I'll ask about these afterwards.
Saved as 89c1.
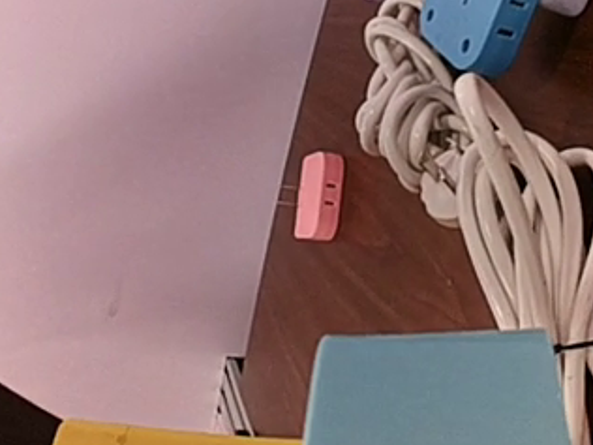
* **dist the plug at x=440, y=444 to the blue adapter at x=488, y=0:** 196 mm.
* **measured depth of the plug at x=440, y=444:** 75 mm.
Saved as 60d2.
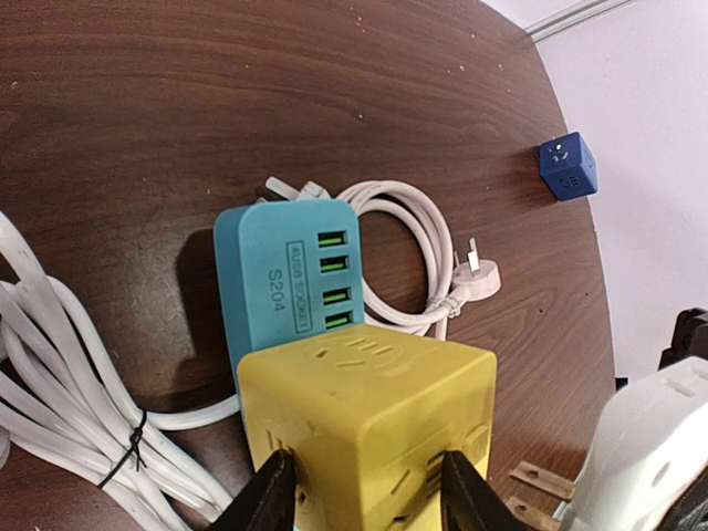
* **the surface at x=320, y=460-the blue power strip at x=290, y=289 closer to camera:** The surface at x=320, y=460.
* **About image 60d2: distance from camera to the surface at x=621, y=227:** 532 mm.
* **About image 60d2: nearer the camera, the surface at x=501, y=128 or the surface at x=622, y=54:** The surface at x=501, y=128.
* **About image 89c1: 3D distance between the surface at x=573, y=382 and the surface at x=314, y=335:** 298 mm.
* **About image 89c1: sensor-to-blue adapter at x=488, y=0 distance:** 225 mm.
